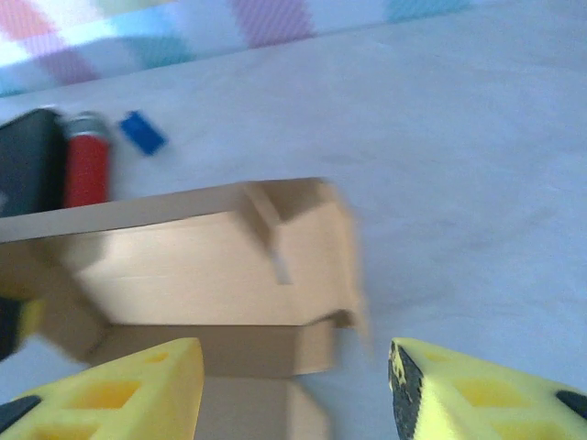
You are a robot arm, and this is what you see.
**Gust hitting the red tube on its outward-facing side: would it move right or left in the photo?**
right

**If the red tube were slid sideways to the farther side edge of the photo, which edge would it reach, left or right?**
right

